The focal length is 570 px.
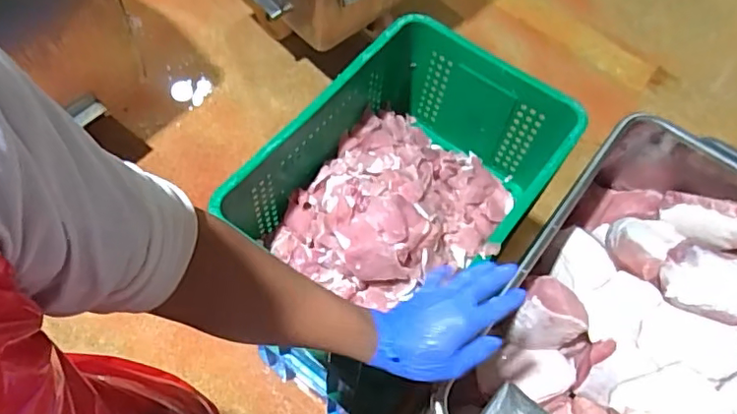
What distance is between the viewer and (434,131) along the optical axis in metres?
1.186

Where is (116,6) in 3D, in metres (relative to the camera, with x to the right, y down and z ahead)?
(-0.618, -0.493, 1.377)

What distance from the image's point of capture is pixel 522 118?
3.339 feet

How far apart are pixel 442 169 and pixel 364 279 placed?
310 millimetres

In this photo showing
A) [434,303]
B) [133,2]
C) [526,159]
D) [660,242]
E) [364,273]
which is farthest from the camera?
[133,2]

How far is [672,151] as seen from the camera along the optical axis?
109.3 cm

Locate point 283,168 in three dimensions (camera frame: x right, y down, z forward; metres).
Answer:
(-0.137, -0.062, 0.919)

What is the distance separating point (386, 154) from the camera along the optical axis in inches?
40.82

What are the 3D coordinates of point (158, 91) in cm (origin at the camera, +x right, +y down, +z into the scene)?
(-71.9, -39.5, 192.9)

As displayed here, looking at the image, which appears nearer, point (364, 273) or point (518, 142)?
point (364, 273)

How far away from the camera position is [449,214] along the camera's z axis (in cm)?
102.0

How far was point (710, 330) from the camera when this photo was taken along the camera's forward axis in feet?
2.937

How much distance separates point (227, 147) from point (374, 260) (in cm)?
104.2

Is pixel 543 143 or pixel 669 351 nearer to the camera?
pixel 669 351

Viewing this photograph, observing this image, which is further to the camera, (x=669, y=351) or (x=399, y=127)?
(x=399, y=127)

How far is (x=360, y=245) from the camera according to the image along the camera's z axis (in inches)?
34.90

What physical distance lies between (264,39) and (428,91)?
1109 millimetres

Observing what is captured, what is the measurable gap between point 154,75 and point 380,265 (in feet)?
4.552

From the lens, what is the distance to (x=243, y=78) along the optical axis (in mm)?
1902

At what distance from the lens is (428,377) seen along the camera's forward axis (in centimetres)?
54.5

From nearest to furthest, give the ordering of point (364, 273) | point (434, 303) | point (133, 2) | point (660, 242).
point (434, 303), point (364, 273), point (660, 242), point (133, 2)

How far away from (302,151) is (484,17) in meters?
1.424

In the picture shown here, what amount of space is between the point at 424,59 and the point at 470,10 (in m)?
1.503
